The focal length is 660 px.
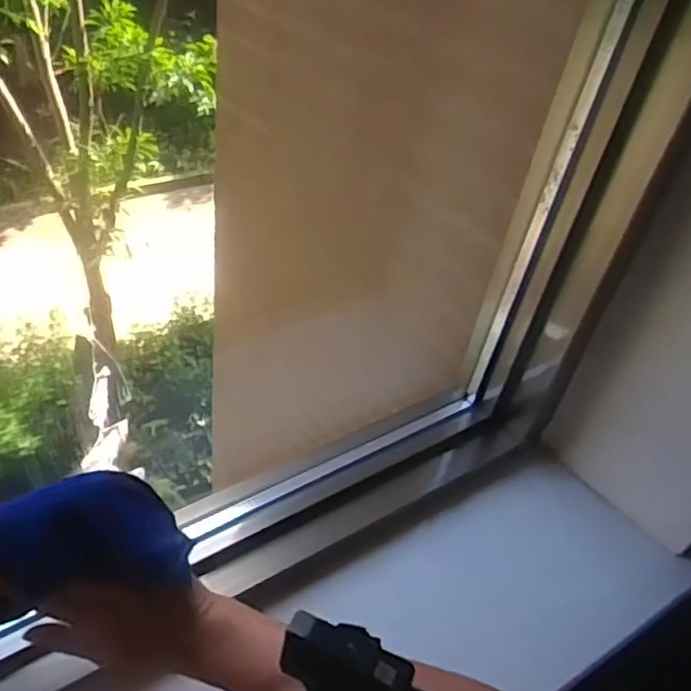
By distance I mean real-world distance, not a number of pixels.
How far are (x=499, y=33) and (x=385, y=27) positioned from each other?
193mm

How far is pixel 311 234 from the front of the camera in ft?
3.406

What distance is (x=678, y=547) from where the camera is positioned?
0.685 metres

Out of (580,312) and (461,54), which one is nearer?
(580,312)

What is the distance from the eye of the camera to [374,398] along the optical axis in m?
1.003

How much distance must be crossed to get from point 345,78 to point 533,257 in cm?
39.5

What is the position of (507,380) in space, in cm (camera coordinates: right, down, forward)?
(15.4, 3.6, 68.9)

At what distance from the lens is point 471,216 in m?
0.723

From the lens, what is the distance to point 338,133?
905mm

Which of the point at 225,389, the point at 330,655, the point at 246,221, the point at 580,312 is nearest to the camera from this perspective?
the point at 330,655

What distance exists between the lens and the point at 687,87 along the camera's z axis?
0.485m

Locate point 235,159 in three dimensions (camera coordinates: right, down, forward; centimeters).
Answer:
(-20.0, -32.6, 115.4)

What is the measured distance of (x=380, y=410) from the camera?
3.287 ft

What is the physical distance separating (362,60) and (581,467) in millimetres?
531

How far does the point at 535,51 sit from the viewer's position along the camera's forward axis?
578 millimetres

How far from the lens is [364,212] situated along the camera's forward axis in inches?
35.76

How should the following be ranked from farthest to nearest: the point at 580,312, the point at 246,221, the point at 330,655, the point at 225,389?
the point at 225,389 → the point at 246,221 → the point at 580,312 → the point at 330,655

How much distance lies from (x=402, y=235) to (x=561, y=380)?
292 millimetres

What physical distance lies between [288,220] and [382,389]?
12.69 inches

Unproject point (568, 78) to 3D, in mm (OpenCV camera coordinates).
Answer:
(162, -201, 539)

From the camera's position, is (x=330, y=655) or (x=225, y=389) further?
(x=225, y=389)

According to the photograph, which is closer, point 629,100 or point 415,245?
point 629,100

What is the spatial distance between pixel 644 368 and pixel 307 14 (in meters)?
0.588
